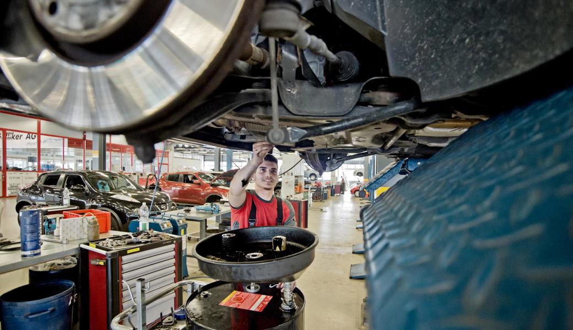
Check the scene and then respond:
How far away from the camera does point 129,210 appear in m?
4.34

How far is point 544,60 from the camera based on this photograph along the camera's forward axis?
0.49 meters

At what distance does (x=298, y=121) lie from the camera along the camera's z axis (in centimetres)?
102

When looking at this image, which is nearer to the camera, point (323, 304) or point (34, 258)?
point (34, 258)

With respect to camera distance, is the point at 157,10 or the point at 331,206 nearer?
the point at 157,10

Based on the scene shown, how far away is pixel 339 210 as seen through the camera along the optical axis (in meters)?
8.71

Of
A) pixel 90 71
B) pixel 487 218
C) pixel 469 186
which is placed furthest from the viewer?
pixel 90 71

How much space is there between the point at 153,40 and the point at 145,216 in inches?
112

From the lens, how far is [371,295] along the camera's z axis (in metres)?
0.37

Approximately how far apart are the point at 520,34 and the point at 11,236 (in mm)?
6637

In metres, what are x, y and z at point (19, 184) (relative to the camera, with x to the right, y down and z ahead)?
(-8.80, 0.64, 9.22)

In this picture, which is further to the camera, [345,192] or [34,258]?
[345,192]

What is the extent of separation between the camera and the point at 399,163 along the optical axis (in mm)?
3596

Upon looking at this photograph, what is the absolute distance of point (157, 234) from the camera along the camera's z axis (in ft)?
8.30

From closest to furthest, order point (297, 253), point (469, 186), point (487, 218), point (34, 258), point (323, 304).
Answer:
point (487, 218) < point (469, 186) < point (297, 253) < point (34, 258) < point (323, 304)

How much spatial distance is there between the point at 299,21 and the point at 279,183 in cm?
941

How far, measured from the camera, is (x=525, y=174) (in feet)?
1.19

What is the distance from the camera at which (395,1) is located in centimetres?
68

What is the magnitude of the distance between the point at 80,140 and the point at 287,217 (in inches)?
497

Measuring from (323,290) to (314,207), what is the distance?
642 cm

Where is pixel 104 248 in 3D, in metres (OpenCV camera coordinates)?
(-1.32, 0.61, 2.03)

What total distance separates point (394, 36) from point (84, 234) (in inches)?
104

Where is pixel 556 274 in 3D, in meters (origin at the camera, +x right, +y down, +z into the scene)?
(0.25, 0.10, 0.26)
